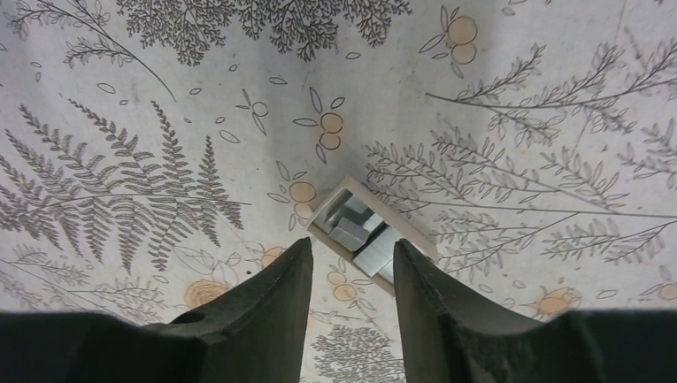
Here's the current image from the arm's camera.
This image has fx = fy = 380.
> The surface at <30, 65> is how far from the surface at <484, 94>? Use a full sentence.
Between the surface at <484, 94> and the surface at <30, 65>, the distance is 20.0cm.
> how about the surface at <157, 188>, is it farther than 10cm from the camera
yes
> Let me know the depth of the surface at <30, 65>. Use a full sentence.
Measured from the camera, the surface at <30, 65> is 18.0cm away.
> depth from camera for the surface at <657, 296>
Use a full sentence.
The z-distance from the camera to the surface at <657, 296> is 16.7cm.
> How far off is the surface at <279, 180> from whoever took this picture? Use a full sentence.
The range from the camera to the surface at <279, 180> is 18.0cm.
